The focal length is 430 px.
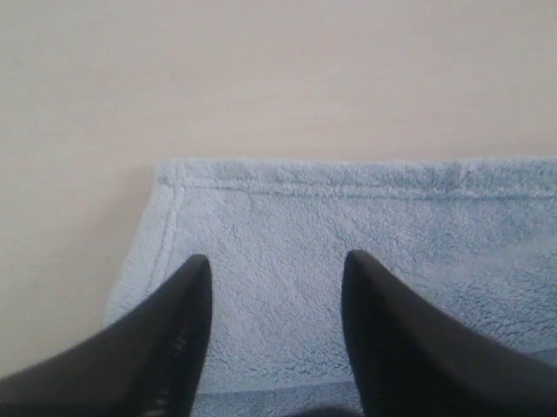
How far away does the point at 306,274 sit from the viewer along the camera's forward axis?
0.771ft

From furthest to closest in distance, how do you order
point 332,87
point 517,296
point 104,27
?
point 104,27
point 332,87
point 517,296

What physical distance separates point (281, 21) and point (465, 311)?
8.70 inches

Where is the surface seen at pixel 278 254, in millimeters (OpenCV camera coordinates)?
(1, 37, 242)

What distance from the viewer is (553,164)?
23.2 cm

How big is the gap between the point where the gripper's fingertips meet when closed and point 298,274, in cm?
11.8

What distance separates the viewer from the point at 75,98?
316 mm

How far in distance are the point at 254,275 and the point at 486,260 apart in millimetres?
121

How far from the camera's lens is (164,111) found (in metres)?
0.296

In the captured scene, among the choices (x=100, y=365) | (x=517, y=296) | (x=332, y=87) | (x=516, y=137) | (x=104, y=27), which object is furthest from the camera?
(x=104, y=27)

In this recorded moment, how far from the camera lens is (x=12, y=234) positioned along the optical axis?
0.281 meters

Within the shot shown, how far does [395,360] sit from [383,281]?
2.2 centimetres

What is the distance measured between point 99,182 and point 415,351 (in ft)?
0.848

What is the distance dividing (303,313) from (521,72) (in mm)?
190

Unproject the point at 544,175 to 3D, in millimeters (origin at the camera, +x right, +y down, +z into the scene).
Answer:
(143, -8, 231)

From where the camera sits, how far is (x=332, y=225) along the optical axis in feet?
0.800

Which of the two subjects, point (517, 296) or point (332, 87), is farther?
point (332, 87)

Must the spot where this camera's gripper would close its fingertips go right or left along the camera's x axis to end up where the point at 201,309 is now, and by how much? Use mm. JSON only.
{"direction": "left", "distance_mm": 20}

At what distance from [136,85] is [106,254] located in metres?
0.124

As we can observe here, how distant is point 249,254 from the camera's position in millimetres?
246

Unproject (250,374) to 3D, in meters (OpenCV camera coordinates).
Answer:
(-0.014, 0.095, 0.221)

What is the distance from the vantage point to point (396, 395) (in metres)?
0.079

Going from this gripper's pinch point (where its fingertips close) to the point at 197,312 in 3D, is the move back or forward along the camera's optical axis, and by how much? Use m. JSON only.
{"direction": "back", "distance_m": 0.020}

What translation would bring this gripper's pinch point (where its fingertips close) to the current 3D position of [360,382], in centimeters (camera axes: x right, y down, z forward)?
(1.8, 1.4, -1.7)

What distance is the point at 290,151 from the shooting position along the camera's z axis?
0.265 metres

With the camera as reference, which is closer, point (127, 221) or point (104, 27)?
point (127, 221)
